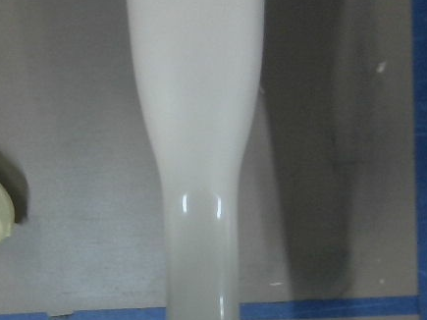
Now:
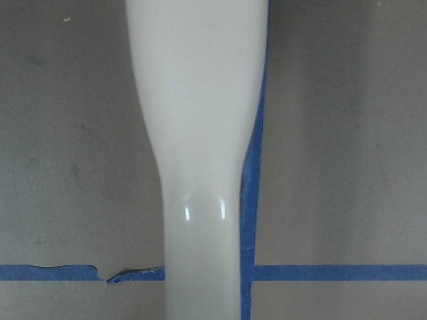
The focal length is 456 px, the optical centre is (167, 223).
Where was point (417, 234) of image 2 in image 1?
out of view
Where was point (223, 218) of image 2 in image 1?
moved
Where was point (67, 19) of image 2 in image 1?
out of view
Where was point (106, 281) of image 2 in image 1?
out of view
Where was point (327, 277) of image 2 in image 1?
out of view
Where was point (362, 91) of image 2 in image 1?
out of view
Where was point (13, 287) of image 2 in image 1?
out of view
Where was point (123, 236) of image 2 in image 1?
out of view
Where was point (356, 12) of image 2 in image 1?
out of view
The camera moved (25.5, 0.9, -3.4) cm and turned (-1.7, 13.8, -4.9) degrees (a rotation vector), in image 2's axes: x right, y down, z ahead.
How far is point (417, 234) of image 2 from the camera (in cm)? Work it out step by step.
In image 1: out of view, so can't triangulate
Estimated depth ≈ 25.1 cm
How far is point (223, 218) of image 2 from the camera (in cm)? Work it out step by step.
In image 1: it moved, so can't triangulate
Estimated depth ≈ 13.6 cm
